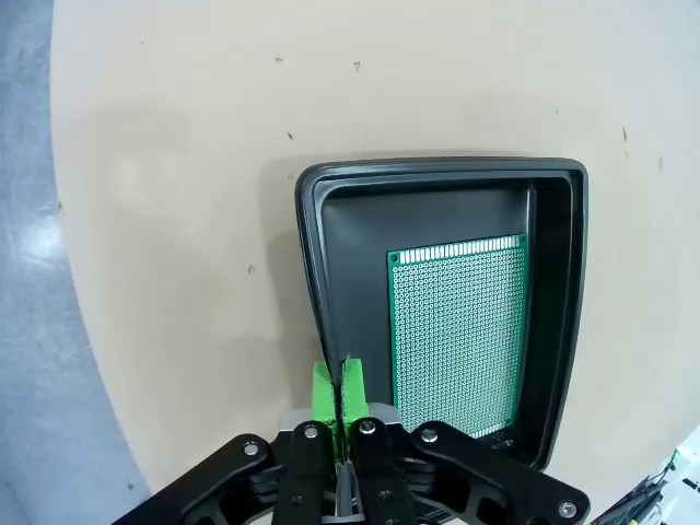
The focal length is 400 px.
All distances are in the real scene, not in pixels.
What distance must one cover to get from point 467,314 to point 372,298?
5.1cm

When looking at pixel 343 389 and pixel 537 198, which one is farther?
pixel 537 198

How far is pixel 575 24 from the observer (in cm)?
17.8

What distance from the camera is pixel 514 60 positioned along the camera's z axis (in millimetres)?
170

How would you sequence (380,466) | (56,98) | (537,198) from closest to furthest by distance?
(380,466)
(56,98)
(537,198)

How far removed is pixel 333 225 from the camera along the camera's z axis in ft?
0.50

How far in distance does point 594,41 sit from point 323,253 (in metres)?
0.22

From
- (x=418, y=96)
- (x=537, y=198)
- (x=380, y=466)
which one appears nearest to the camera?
(x=380, y=466)

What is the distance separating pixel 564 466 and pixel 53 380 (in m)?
0.71

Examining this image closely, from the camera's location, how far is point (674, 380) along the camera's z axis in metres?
0.31

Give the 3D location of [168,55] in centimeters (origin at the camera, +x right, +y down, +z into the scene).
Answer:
(-6.8, -8.1, 12.4)

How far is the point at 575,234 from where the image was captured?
0.17 meters

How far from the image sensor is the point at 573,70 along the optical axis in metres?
0.18

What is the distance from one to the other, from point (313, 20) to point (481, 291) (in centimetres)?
14.2

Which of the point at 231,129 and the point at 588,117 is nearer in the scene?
the point at 231,129

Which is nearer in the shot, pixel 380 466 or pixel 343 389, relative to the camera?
pixel 380 466

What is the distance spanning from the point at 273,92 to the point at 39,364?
632 millimetres

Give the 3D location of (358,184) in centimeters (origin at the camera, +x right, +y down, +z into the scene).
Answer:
(0.3, -2.8, 13.1)

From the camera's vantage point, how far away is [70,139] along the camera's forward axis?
0.391 feet

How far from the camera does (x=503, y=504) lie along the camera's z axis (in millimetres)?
75

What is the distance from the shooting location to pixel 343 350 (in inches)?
6.46

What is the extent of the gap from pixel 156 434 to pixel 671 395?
482 millimetres

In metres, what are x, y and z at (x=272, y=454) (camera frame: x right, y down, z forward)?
(-0.020, 0.050, 0.096)
